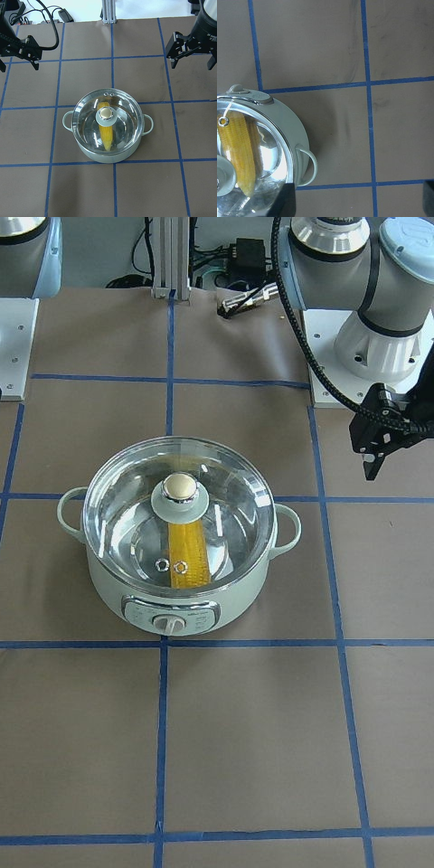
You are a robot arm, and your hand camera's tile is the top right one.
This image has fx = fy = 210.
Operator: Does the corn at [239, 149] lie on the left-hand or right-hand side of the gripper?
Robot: The answer is left.
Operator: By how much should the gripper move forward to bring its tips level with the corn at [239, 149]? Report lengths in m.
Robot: Roughly 0.238 metres ahead of the tips.
